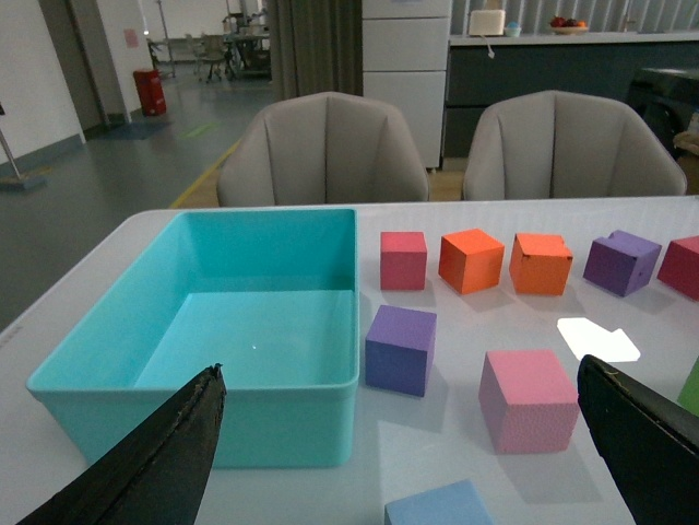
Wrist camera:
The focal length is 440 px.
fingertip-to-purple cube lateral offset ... 3.7 centimetres right
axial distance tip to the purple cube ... 22.4 centimetres
